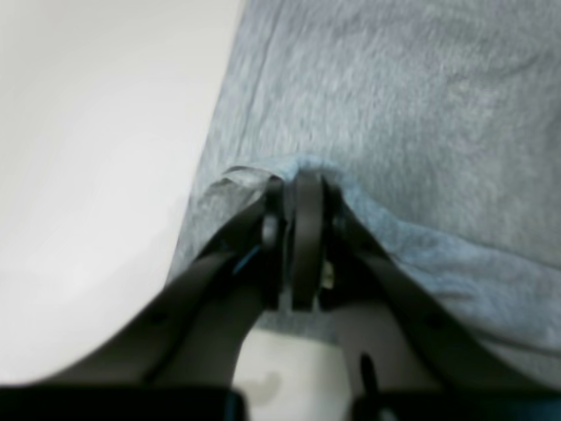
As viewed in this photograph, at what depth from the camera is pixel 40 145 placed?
166 mm

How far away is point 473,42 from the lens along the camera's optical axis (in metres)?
0.201

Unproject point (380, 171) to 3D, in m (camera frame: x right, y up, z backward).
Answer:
(0.061, 0.024, -0.187)

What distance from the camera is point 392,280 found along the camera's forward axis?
7.3 cm

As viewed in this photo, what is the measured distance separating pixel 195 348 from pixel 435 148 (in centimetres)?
18.5

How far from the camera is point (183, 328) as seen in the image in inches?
2.43

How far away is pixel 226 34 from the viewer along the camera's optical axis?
19.1cm

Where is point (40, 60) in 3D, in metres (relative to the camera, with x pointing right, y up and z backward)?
(-0.122, 0.076, -0.170)

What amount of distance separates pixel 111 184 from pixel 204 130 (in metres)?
0.056

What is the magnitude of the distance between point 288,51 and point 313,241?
141mm

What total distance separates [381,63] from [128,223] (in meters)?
0.174

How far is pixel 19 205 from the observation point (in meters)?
0.162

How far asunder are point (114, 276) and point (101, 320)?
22 mm

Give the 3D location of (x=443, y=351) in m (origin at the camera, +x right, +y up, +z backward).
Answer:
(0.029, -0.025, -0.055)

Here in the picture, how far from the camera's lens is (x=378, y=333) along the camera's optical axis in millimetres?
71

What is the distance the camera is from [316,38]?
7.54 inches

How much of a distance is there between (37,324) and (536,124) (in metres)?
0.319

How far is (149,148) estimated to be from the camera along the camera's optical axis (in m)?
0.176
